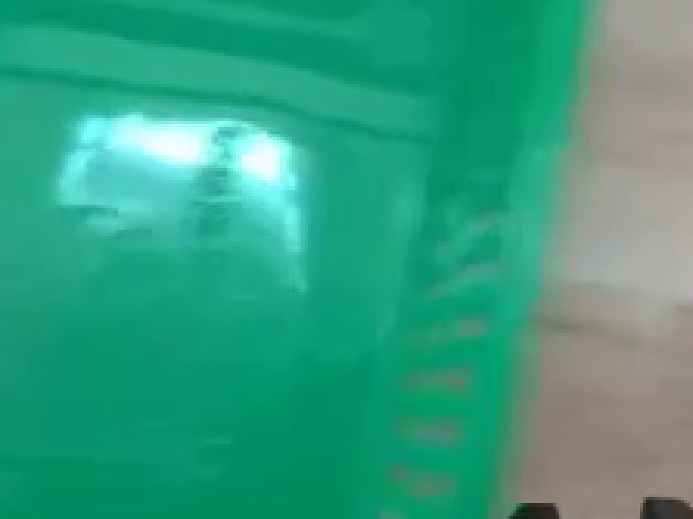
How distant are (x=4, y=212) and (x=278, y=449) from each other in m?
0.06

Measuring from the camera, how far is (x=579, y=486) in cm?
17.0

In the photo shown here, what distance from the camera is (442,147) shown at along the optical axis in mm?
173

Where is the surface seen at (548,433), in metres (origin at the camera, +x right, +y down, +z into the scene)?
(0.036, 0.031, 0.172)

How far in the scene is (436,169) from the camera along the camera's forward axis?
17.3cm

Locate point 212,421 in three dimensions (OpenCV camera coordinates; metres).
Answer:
(-0.022, 0.028, 0.172)

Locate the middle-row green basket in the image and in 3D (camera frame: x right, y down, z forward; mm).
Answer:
(57, 275), at (-47, 3, 177)

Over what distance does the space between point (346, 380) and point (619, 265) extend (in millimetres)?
54

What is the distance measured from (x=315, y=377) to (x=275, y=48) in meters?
0.06

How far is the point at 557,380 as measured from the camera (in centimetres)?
17.4

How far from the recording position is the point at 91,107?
0.18m

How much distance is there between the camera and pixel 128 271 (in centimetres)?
17.7

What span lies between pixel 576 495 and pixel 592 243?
1.79 inches

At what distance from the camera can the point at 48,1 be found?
18.5 cm

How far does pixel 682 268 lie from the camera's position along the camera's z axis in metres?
0.18
